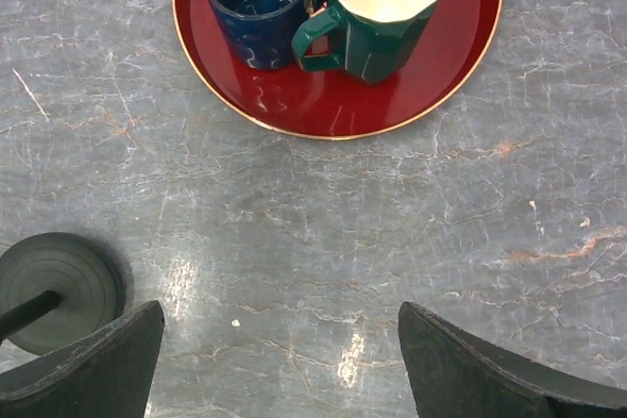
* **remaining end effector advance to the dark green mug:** 8.8 inches
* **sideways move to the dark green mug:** right by 2.6 inches
